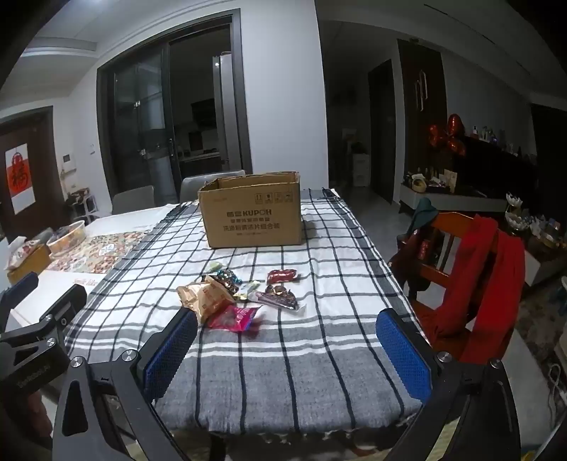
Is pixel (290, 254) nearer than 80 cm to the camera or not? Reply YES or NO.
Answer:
YES
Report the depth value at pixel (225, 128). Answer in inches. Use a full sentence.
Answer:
The depth of pixel (225, 128) is 64.8 in.
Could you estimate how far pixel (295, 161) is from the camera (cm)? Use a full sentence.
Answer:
The distance from the camera to pixel (295, 161) is 160.6 cm.
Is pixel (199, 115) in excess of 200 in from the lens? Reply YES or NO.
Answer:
NO
